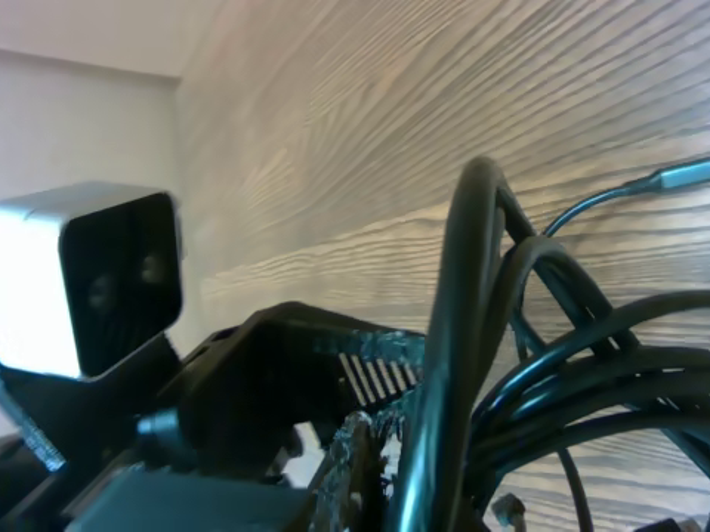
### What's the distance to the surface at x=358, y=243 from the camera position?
Approximately 0.451 m.

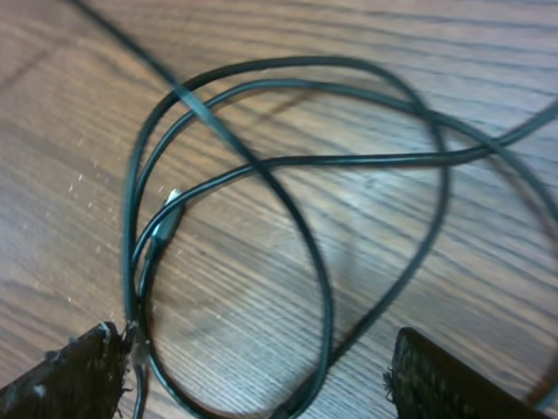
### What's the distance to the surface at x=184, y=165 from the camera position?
Approximately 0.212 m.

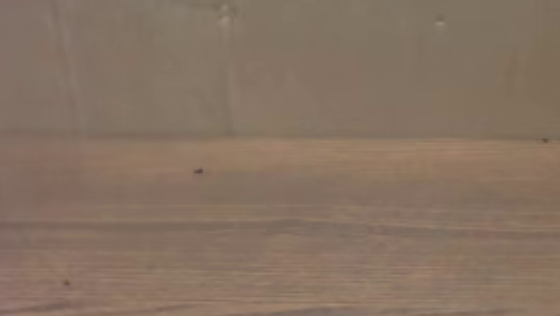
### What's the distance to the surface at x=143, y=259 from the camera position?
Approximately 0.481 m.

